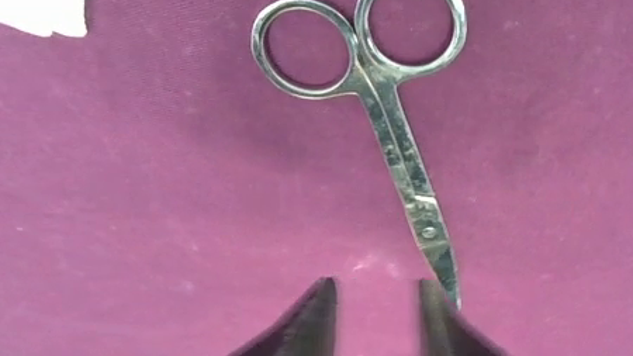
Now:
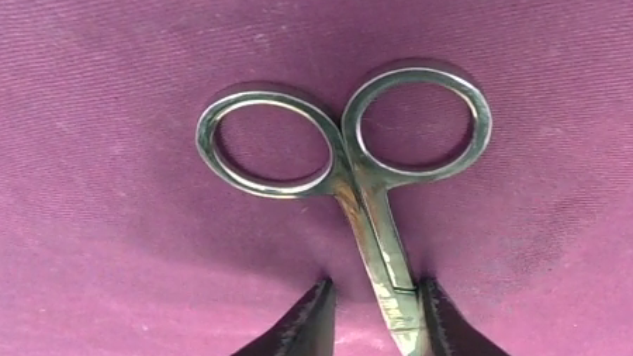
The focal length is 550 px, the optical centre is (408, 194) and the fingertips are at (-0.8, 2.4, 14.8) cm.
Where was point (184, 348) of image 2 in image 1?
[227, 271]
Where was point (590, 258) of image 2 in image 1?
[562, 156]
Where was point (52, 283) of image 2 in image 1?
[124, 197]
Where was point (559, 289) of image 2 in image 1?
[541, 191]
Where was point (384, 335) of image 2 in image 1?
[399, 256]
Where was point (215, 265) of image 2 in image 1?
[257, 167]
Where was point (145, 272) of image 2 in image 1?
[199, 182]
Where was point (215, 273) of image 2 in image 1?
[257, 179]
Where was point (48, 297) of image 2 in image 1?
[119, 213]
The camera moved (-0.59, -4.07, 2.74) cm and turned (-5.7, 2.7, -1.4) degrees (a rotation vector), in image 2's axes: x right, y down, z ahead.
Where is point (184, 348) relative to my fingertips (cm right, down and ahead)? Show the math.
Match in image 1: (227, 271)
Lens distortion: small
With the camera's turn undone = (227, 271) rotated by (5.7, -2.7, 1.4) degrees = (198, 212)
Parallax in y = 212 - 348 = -136 px
Pixels from centre = 212 - 194 = 18 px
Depth = (focal length * move down - pixels from centre * move ahead) / parallax = (550 * (-4.07) - 18 * 2.74) / (-136) = (-2238.5 - 49.32) / (-136) = -2287.82 / (-136) = 16.8 cm
Right of the camera = (x - centre x) * depth / focal length = (184 - 408) * 16.8 / 550 = -6.8 cm
Down from the camera = (y - centre y) * depth / focal length = (348 - 194) * 16.8 / 550 = 4.7 cm
From the fingertips = (right, down, depth) - fingertips = (-6.8, 4.7, 16.8) - (-0.8, 2.4, 14.8) = (-6.0, 2.3, 2.0) cm
Would closing now pinch that exact spot? no
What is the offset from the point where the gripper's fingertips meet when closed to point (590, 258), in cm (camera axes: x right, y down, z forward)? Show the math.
Match in image 1: (562, 156)
Lens distortion: small
With the camera's turn undone = (562, 156) rotated by (5.7, -2.7, 1.4) degrees = (538, 105)
Parallax in y = 105 - 258 = -153 px
Pixels from centre = 105 - 194 = -89 px
Depth = (focal length * move down - pixels from centre * move ahead) / parallax = (550 * (-4.07) - (-89) * 2.74) / (-153) = (-2238.5 - (-243.86)) / (-153) = -1994.64 / (-153) = 13.0 cm
Right of the camera = (x - centre x) * depth / focal length = (590 - 408) * 13.0 / 550 = 4.3 cm
Down from the camera = (y - centre y) * depth / focal length = (258 - 194) * 13.0 / 550 = 1.5 cm
From the fingertips = (right, down, depth) - fingertips = (4.3, 1.5, 13.0) - (-0.8, 2.4, 14.8) = (5.1, -0.9, -1.8) cm
Would closing now pinch that exact spot? no
